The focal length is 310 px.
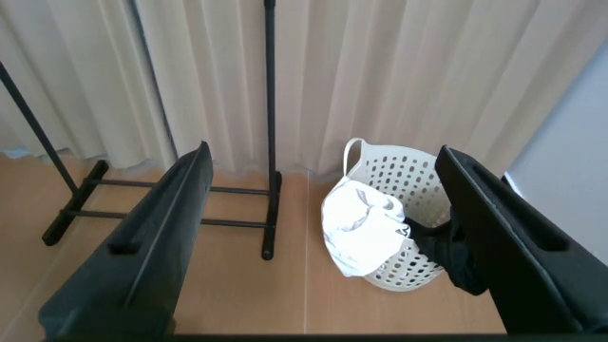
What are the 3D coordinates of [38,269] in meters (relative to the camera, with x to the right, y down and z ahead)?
(-0.847, 0.312, 0.973)

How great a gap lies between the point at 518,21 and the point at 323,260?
93.8 centimetres

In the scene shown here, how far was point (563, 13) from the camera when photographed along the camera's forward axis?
2.857 feet

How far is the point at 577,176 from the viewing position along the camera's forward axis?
0.969 metres

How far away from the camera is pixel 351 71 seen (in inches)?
39.98

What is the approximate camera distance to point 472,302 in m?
0.986

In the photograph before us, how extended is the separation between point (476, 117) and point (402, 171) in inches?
13.90

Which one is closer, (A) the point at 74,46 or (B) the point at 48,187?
(A) the point at 74,46

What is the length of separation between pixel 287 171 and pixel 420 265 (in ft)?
2.279

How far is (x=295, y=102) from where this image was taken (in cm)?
113.8

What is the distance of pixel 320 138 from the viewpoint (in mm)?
1194

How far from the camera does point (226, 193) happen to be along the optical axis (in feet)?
4.117

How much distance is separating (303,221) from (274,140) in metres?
0.381

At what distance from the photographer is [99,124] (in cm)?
113.6

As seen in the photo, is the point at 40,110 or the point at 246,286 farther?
the point at 40,110

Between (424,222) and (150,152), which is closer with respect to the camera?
(424,222)

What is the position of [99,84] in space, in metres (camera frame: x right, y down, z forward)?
(-0.698, -0.299, 1.045)

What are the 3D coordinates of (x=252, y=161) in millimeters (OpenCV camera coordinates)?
(-224, -42, 1357)

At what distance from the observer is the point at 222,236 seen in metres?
1.107

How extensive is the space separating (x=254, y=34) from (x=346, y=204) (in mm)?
595

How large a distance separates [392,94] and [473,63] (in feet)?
0.857
